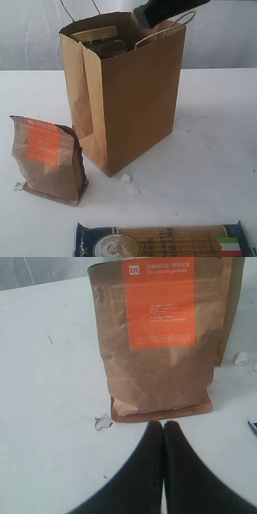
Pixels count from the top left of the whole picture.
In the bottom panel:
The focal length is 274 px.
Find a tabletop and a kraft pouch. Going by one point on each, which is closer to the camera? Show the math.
Tabletop: at (37, 385), depth ~ 36.5 cm
Kraft pouch: at (160, 336), depth ~ 25.7 cm
Comparison: 25.7 < 36.5
Answer: kraft pouch
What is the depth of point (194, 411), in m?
0.323
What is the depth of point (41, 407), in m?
0.336
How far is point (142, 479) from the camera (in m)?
0.074
